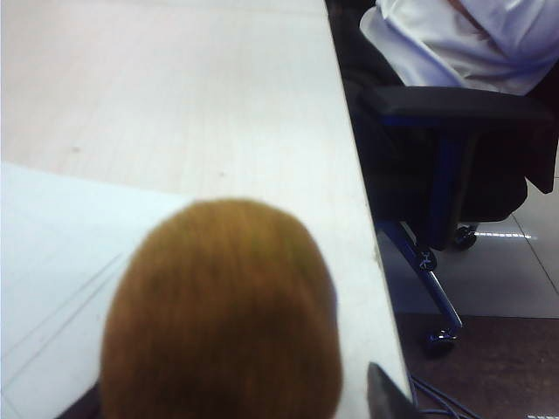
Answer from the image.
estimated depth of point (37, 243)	14.3 cm.
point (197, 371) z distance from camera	6.9 cm.
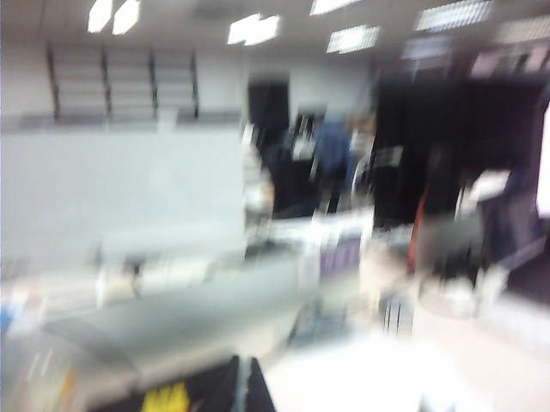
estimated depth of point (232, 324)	79.2 cm.
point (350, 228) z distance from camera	141.6 cm.
